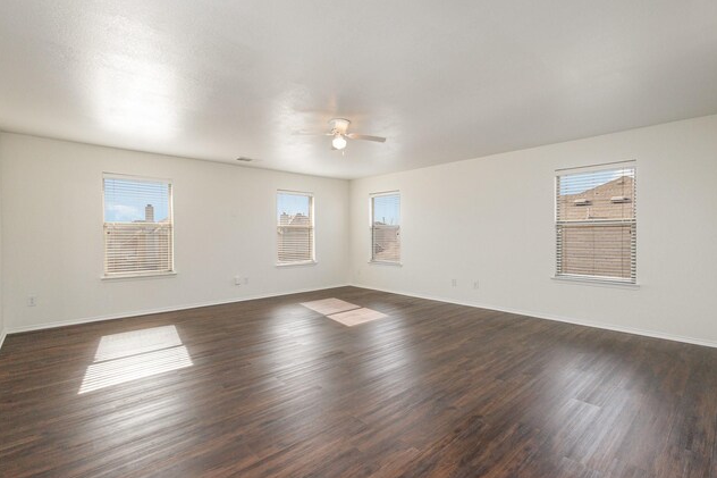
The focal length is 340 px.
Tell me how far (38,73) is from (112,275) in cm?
319

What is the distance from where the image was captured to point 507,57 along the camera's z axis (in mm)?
2440

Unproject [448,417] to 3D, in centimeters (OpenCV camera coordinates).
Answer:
(62, 122, 234)

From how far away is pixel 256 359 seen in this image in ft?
11.2

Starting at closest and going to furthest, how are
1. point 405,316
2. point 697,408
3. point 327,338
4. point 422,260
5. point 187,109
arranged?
1. point 697,408
2. point 187,109
3. point 327,338
4. point 405,316
5. point 422,260

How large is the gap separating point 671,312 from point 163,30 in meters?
5.58

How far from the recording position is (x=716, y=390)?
8.98 feet

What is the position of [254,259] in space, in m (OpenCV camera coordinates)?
(-1.97, 0.39, 6.53)

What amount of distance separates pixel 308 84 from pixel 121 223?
13.1 ft

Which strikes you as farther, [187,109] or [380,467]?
[187,109]

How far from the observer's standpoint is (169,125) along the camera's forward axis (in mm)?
3954

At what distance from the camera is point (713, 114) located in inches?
145

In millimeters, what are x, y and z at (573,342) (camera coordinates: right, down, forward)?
(2453, 1178, 3916)

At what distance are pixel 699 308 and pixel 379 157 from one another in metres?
4.39

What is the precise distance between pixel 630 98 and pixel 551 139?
1404 millimetres

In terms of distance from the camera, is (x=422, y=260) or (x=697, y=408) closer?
(x=697, y=408)

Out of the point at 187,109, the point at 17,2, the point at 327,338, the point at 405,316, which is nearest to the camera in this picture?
the point at 17,2

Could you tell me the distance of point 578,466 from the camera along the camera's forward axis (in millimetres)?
1854

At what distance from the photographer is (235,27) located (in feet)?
6.77

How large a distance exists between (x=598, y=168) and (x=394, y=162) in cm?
299

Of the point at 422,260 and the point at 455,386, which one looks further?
the point at 422,260

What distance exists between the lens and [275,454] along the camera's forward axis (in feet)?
6.39

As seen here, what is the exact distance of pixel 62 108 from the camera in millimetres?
3416
